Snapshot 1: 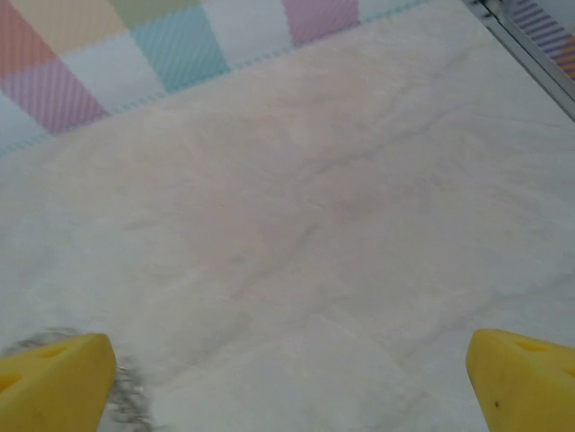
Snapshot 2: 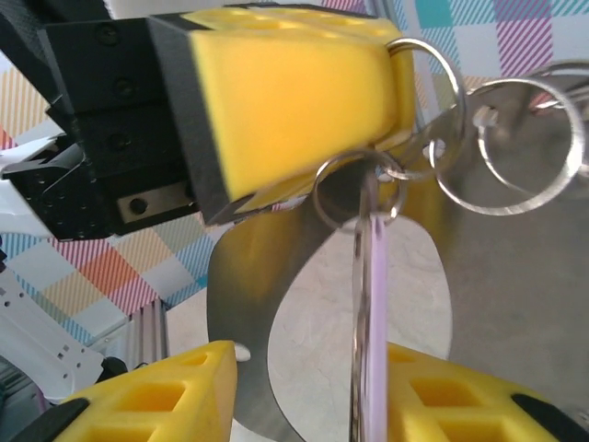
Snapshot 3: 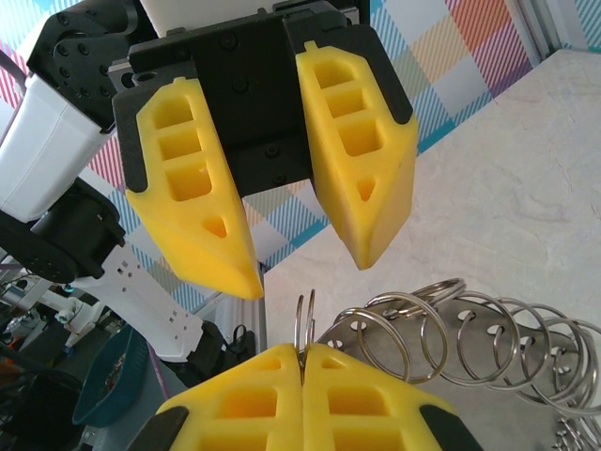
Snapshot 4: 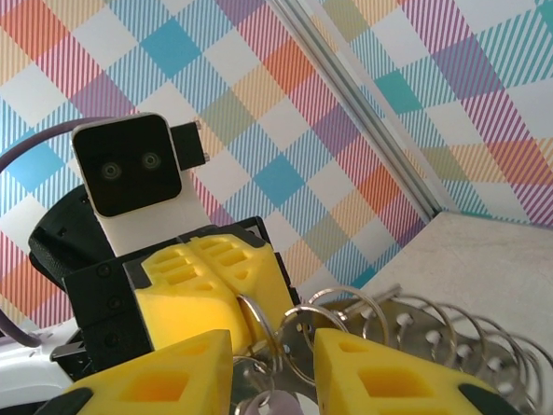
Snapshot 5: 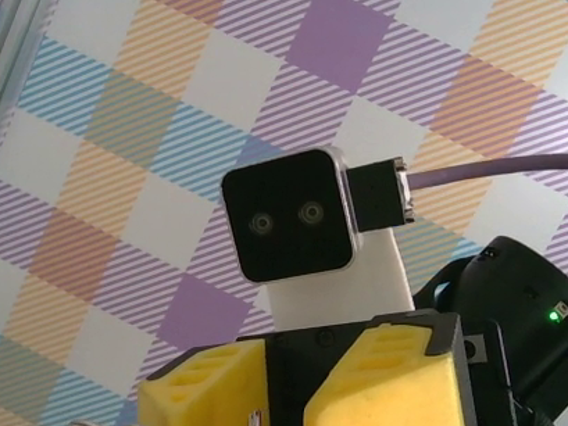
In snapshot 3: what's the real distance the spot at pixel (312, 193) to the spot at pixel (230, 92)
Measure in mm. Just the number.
674
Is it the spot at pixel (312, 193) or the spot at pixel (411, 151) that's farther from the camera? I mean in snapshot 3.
spot at pixel (312, 193)
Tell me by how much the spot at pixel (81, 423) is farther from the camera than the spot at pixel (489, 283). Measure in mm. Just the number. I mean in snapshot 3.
352
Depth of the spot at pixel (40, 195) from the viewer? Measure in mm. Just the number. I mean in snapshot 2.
215
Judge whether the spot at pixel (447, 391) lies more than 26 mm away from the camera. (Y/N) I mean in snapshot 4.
Y
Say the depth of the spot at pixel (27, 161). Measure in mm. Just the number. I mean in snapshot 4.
682
